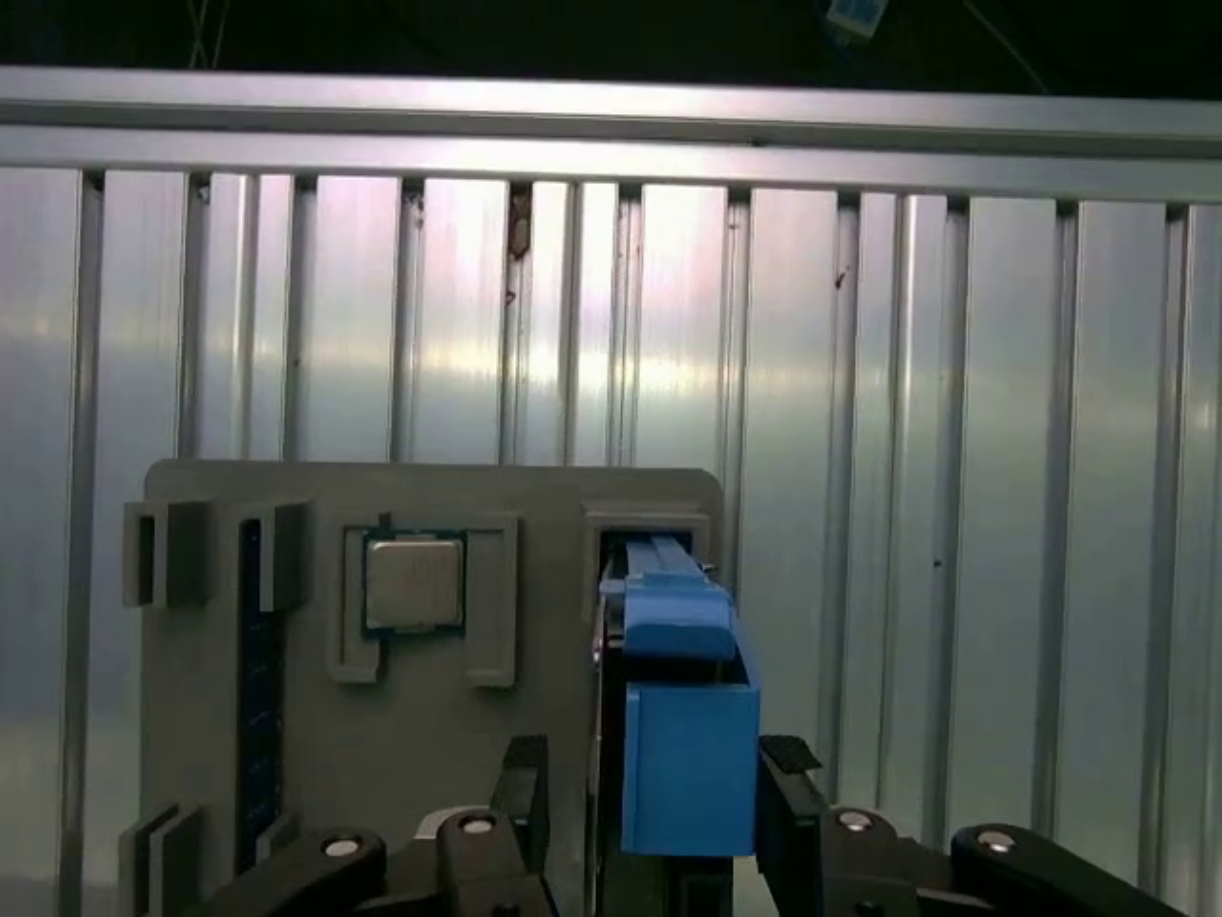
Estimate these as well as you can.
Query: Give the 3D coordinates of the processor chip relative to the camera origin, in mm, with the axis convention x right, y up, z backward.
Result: (-66, -40, -260)
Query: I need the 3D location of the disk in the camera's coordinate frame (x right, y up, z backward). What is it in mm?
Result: (11, -37, -117)
